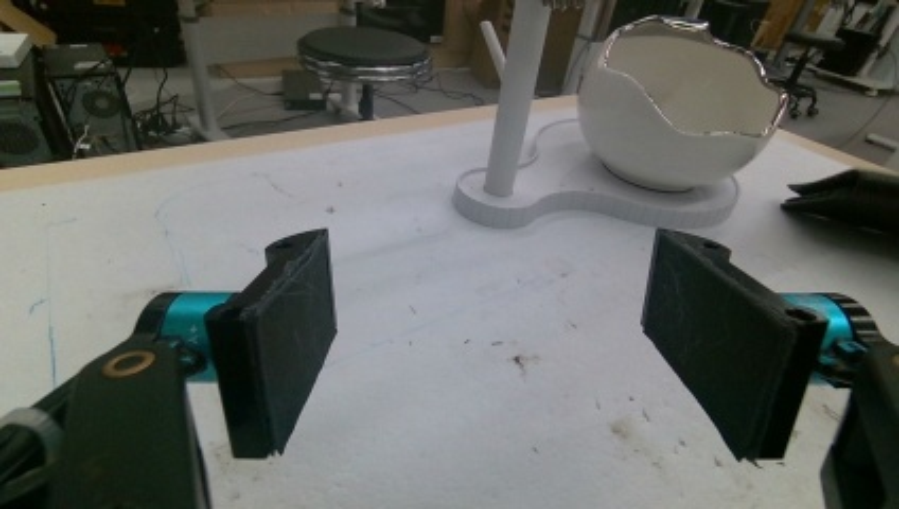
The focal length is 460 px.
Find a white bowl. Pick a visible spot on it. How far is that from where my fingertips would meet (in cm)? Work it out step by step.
Where the fingertips would meet: at (489, 285), depth: about 11.4 cm
White bowl: at (681, 104), depth: about 37.1 cm
Forward = object depth - fingertip depth = 37.1 - 11.4 = 25.7 cm
Right of the fingertips: about 17.8 cm
Down from the fingertips: about -12.9 cm
Straight-line distance = sqrt(forward^2 + right^2 + down^2) = sqrt(25.7^2 + 17.8^2 + (-12.9)^2) = 33.8 cm
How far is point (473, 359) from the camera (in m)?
0.213
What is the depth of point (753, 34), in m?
3.480
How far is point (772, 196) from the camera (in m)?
0.396
